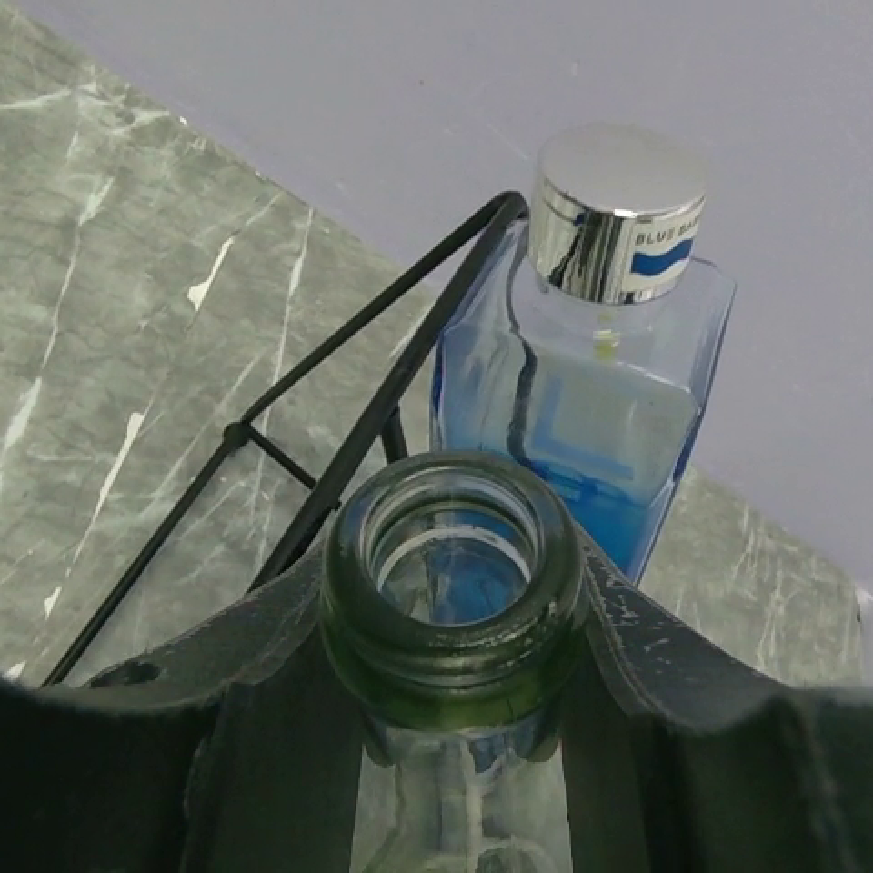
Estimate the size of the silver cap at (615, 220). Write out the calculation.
Actual size: about 3.7 cm
Edge pixels: (604, 301), (628, 127)
Size in the image = sqrt((628 - 604)^2 + (301 - 127)^2) = 176 px
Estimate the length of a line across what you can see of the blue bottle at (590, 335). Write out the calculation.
Actual size: about 5.7 cm
Edge pixels: (473, 287), (710, 384)
Size in the image = sqrt((710 - 473)^2 + (384 - 287)^2) = 256 px
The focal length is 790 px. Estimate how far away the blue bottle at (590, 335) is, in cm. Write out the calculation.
Depth = focal length * actual size / size in the image = 790 * 5.7 / 256 = 17.6 cm
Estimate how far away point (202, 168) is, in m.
0.402
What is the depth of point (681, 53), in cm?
34.7
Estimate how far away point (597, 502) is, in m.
0.180
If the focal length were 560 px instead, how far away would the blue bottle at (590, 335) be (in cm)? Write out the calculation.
Depth = focal length * actual size / size in the image = 560 * 5.7 / 256 = 12.5 cm
